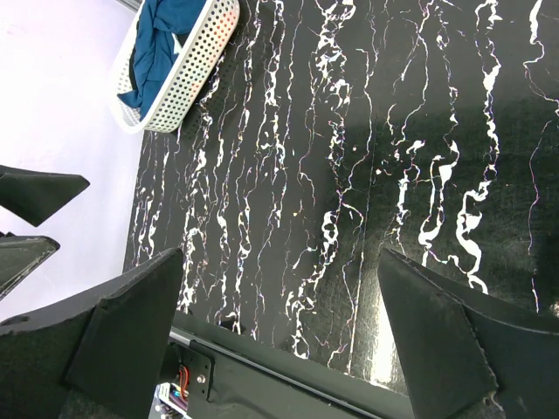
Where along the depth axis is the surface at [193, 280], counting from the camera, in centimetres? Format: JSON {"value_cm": 62.7}
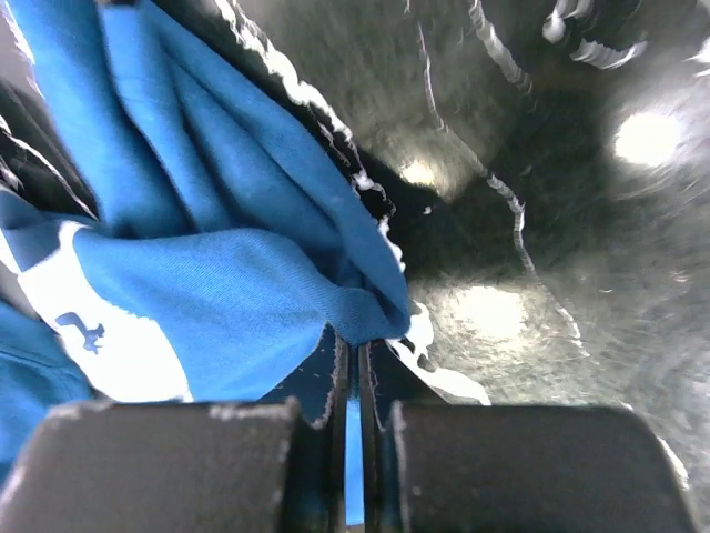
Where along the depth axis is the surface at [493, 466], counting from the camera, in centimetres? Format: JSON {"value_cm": 3.1}
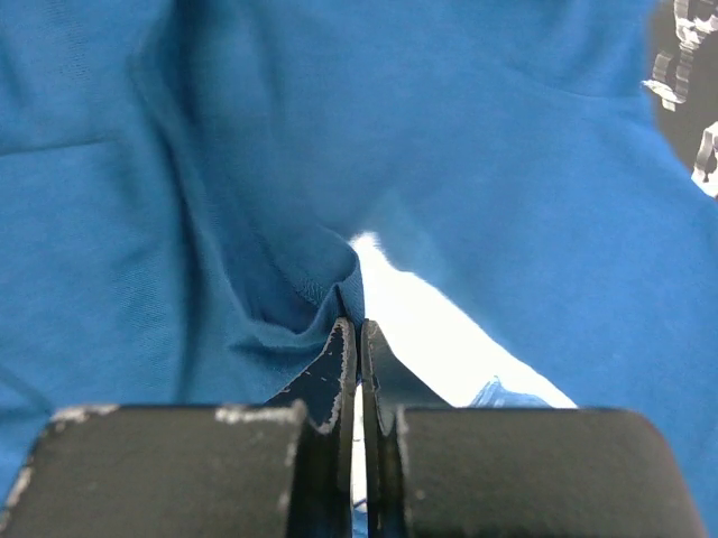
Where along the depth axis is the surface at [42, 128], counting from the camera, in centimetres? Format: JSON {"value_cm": 15.4}
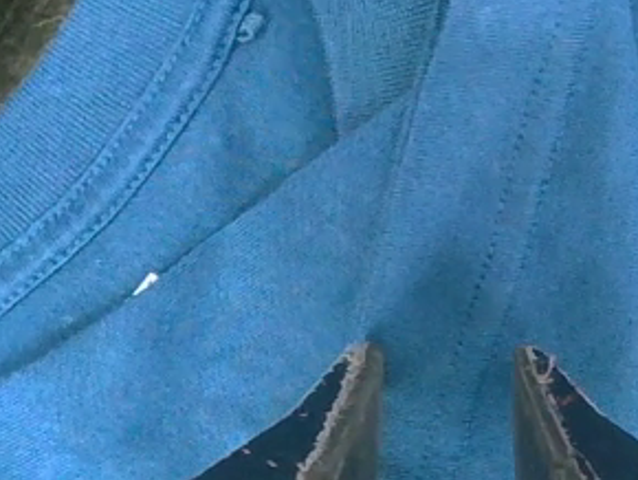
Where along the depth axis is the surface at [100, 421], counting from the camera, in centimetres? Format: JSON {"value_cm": 16.0}
